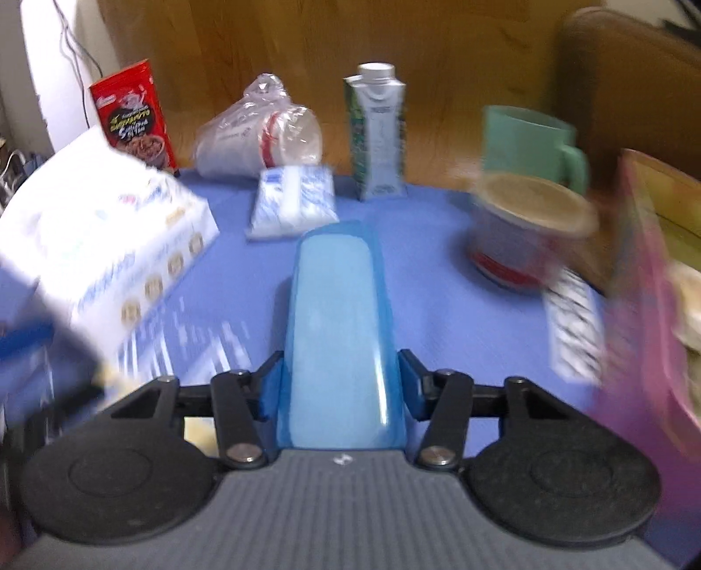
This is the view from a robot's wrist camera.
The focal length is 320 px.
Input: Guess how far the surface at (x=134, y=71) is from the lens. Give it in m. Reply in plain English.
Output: Seen from the camera, the surface at (x=134, y=71) lies at a depth of 0.285 meters.
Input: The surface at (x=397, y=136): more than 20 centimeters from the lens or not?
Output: yes
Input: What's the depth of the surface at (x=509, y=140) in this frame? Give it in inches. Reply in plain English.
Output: Relative to the camera, the surface at (x=509, y=140) sits at a depth of 8.9 inches.
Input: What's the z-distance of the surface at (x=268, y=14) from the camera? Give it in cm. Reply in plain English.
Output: From the viewpoint of this photo, the surface at (x=268, y=14) is 30.1 centimeters away.
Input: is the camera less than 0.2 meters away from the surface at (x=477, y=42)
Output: no
